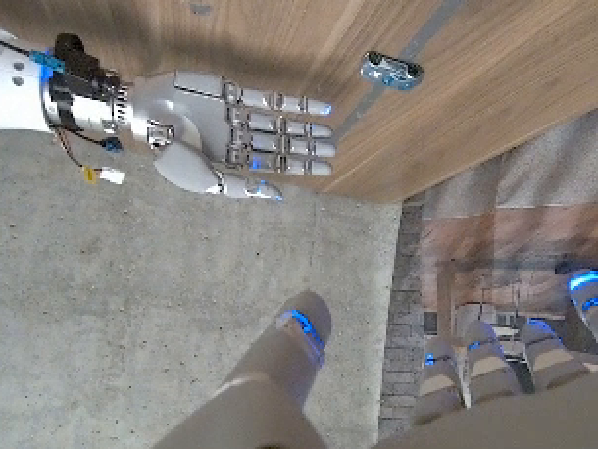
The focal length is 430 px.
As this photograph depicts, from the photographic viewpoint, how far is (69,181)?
90.3cm

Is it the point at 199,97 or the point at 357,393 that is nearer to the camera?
the point at 199,97

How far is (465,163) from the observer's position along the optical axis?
2.490ft

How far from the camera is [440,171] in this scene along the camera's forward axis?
81.1cm

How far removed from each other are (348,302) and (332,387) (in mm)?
178

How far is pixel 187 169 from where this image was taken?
0.46 m

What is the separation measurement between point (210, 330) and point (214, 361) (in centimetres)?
5.9

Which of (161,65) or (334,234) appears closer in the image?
(161,65)

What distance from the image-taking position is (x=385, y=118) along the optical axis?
2.116ft

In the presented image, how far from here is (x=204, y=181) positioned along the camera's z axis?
0.47 meters

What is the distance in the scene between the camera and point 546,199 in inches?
23.66

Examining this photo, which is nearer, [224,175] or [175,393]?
[224,175]

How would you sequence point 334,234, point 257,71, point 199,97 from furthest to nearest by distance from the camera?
point 334,234
point 257,71
point 199,97

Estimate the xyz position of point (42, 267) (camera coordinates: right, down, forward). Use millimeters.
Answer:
(-440, 78, 865)

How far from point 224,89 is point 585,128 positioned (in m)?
0.47

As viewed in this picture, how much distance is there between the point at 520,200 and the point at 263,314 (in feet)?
1.82

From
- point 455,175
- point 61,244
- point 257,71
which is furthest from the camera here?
point 61,244

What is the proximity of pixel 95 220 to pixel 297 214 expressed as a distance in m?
0.38

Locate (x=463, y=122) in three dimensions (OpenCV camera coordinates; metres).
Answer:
(0.240, -0.135, 0.618)

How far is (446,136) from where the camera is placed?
2.192ft

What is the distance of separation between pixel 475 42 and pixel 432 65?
2.40 inches

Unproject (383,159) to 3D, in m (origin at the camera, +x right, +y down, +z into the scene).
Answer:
(0.158, -0.106, 0.797)

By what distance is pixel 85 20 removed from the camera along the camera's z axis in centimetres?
55.3
